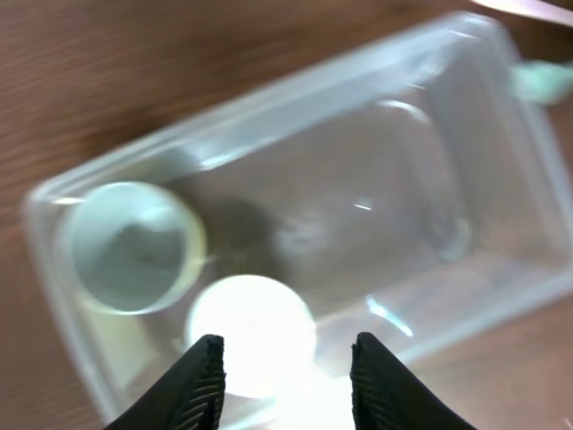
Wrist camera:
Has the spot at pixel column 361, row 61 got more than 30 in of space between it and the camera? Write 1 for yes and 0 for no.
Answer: 0
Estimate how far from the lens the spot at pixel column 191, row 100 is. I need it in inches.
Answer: 13.0 in
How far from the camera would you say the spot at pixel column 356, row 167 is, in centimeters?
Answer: 33.7 cm
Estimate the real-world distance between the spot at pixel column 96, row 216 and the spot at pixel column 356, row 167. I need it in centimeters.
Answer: 20.9 cm
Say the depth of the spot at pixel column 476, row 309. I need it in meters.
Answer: 0.344 m
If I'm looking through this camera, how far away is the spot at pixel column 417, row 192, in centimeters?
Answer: 34.0 cm
